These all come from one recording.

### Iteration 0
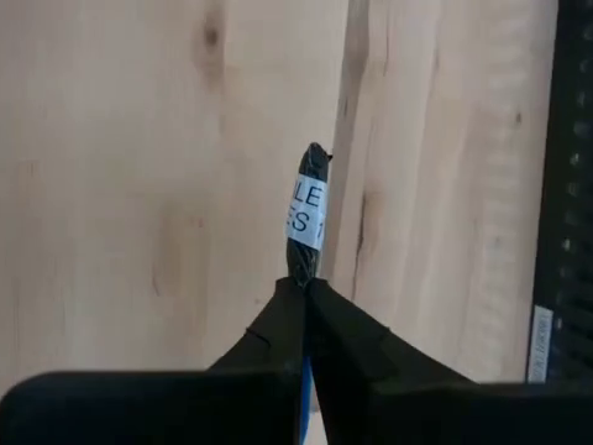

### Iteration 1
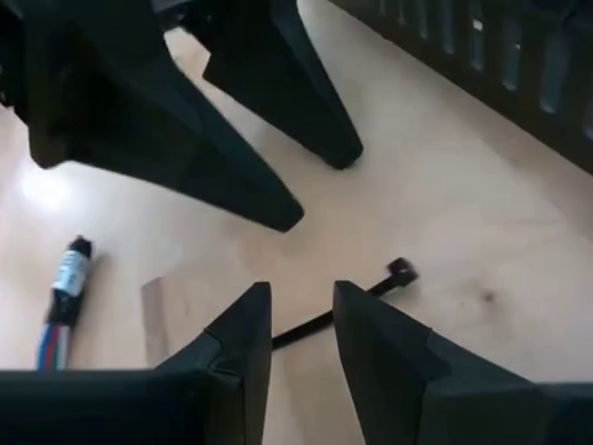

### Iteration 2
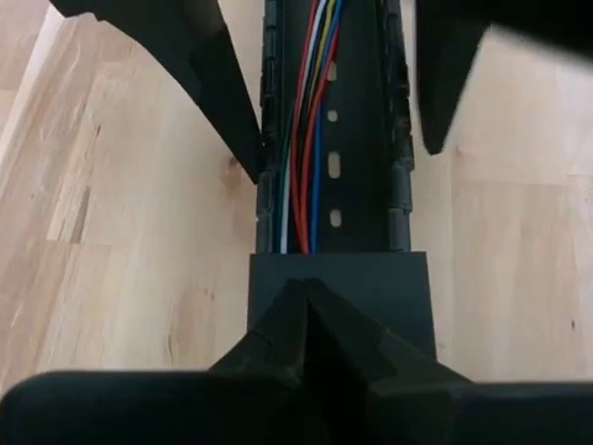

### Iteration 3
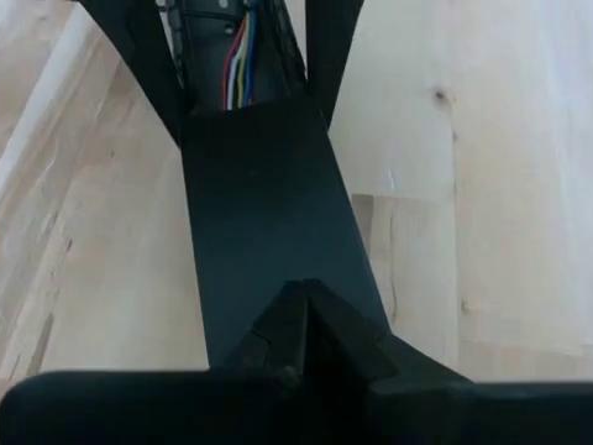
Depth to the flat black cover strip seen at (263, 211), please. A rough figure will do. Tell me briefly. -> 11cm, roughly.
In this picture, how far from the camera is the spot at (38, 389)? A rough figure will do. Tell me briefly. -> About 3cm.
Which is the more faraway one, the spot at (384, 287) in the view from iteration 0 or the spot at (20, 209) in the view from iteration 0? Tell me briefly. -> My answer is the spot at (384, 287) in the view from iteration 0.
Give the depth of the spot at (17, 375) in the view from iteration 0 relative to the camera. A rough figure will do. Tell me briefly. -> 12cm, roughly.
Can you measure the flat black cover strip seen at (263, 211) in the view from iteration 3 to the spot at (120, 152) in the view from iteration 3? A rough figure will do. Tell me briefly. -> 9cm
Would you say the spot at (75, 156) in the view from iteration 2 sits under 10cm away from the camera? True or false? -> false
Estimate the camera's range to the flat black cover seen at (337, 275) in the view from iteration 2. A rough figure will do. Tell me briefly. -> About 10cm.
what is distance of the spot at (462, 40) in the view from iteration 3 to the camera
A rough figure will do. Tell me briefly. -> Maybe 19cm.
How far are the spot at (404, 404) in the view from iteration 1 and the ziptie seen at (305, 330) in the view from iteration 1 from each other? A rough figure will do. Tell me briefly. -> It comes to 5cm.
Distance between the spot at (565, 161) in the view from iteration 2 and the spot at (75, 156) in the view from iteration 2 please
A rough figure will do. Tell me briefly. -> Straight line: 19cm.
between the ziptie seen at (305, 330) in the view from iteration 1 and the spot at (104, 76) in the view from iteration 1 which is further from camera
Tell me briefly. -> That's the ziptie seen at (305, 330) in the view from iteration 1.
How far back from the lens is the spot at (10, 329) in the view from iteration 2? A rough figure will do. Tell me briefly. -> It's about 15cm away.
